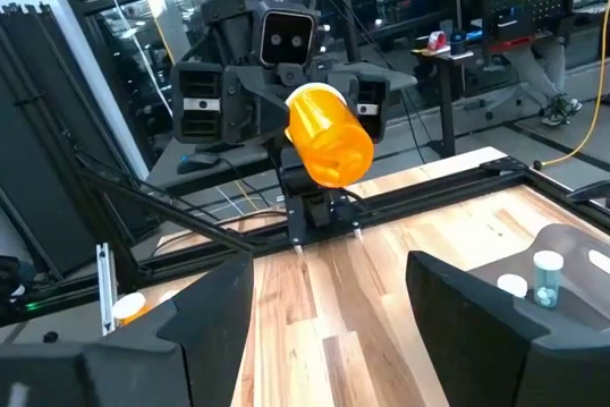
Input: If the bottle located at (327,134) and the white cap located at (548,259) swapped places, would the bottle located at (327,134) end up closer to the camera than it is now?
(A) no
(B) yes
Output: A
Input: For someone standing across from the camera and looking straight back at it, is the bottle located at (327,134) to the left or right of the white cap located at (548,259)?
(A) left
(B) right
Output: B
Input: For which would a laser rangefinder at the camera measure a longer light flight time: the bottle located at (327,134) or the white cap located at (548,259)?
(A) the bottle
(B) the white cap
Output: B
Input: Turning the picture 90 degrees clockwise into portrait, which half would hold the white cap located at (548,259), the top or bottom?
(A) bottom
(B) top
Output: A
